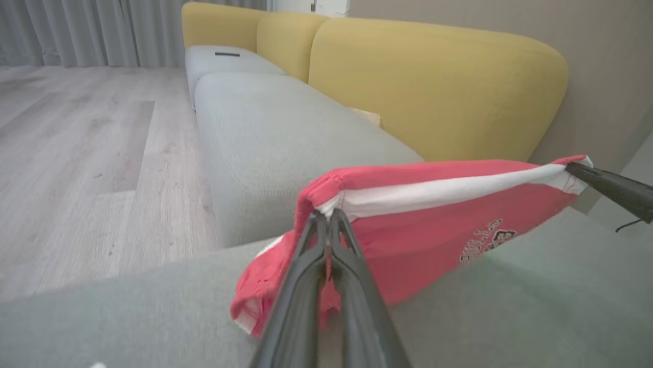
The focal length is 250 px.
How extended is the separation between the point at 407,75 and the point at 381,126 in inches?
7.75

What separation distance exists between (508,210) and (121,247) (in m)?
0.94

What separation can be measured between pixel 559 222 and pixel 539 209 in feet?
1.06

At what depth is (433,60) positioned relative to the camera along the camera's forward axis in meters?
0.72

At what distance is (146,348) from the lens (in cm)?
20.1

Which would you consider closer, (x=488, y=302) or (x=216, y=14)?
(x=488, y=302)

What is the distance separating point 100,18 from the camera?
2371mm

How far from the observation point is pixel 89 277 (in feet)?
2.06

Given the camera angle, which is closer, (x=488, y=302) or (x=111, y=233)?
(x=488, y=302)

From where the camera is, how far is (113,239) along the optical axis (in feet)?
2.44

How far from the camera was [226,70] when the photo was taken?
4.177 ft

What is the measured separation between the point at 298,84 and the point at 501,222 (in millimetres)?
1177

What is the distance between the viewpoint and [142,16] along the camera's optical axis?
8.351 ft

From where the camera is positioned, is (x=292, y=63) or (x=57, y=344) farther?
(x=292, y=63)

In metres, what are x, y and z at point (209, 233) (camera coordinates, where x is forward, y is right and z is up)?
(0.829, -0.390, -0.128)

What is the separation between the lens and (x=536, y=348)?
0.23m

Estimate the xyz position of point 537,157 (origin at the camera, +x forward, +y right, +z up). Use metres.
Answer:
(0.764, 0.664, 0.118)

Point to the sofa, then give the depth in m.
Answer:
(266, 133), 0.652 m
